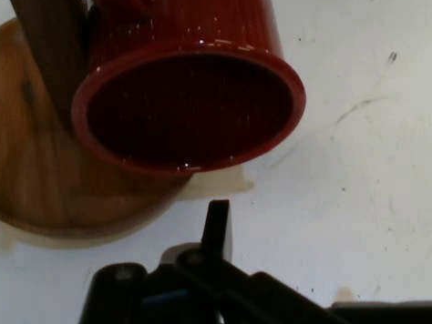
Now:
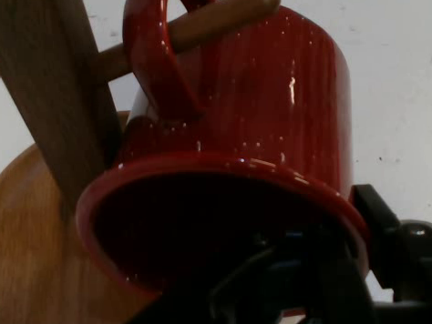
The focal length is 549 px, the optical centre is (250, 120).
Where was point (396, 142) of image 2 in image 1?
[312, 27]
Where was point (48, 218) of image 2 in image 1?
[15, 101]
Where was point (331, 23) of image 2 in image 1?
out of view
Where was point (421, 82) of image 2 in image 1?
out of view
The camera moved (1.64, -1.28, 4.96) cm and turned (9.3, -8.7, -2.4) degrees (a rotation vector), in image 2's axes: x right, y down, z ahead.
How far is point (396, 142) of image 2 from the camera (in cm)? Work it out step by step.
Same point in image 1: (312, 27)
Lens distortion: small
With the camera's turn undone = (312, 27) rotated by (-9.3, 8.7, 2.4) degrees = (399, 120)
Parallax in y = 120 - 142 = -22 px
Pixels from centre = 120 - 120 = 0 px
Depth = (focal length × move down - pixels from centre × move ahead) / parallax = (549 × (-1.28) - 0 × 4.96) / (-22) = (-702.72 - 0) / (-22) = -702.72 / (-22) = 31.9 cm
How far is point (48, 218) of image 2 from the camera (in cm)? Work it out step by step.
Same point in image 1: (15, 101)
Lens distortion: small
With the camera's turn undone = (15, 101) rotated by (-9.3, 8.7, 2.4) degrees = (106, 182)
Parallax in x = 106 - 48 = 58 px
Pixels from centre = 106 - 250 = -144 px
Depth = (focal length × move right - pixels from centre × move ahead) / parallax = (549 × 1.64 - (-144) × 4.96) / 58 = (900.36 - (-714.24)) / 58 = 1614.6 / 58 = 27.8 cm
